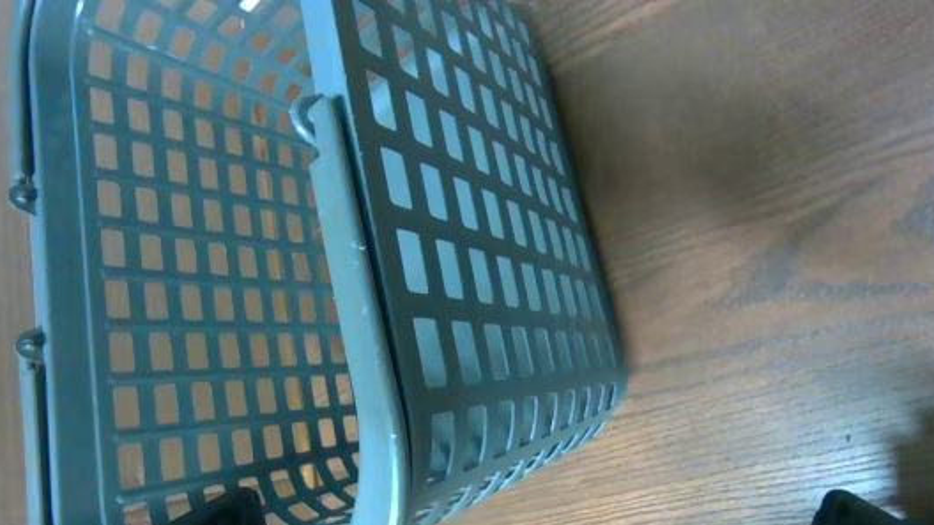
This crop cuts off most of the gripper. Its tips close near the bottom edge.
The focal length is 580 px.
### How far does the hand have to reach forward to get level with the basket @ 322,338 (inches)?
12

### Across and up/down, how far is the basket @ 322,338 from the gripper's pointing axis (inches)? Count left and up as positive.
[+6, -5]

